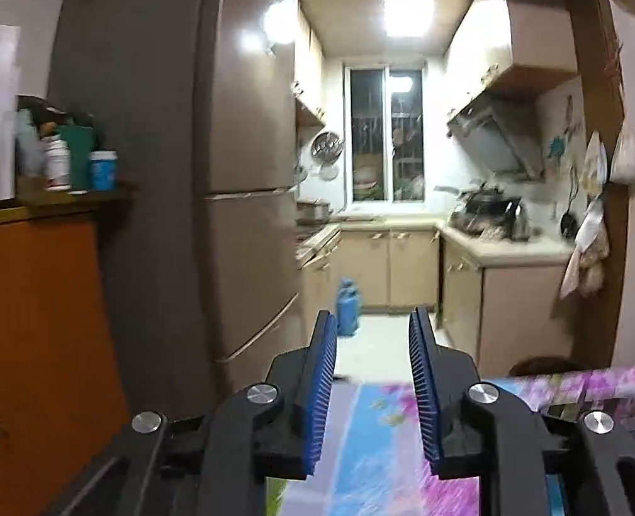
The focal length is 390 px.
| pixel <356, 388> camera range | 745 mm. |
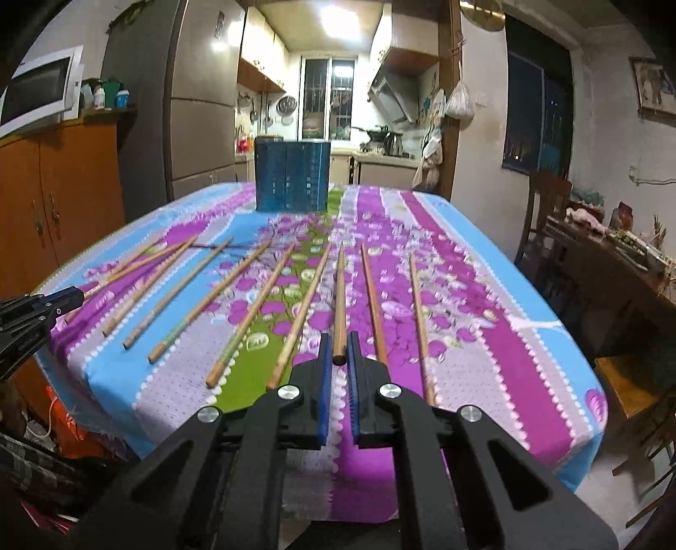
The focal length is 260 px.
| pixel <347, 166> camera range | 3003 mm. |
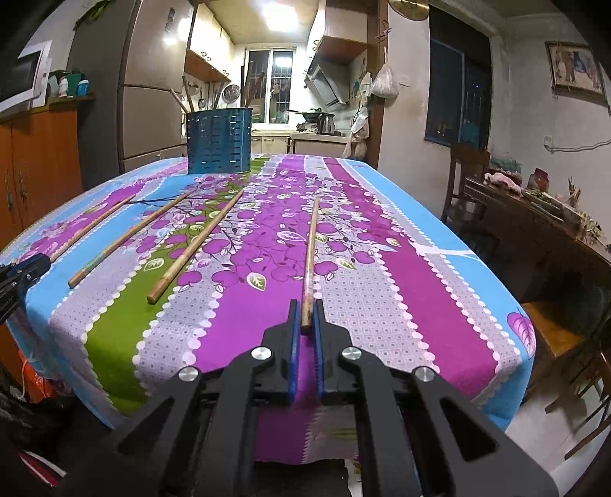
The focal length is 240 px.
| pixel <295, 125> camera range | 3279 mm. |
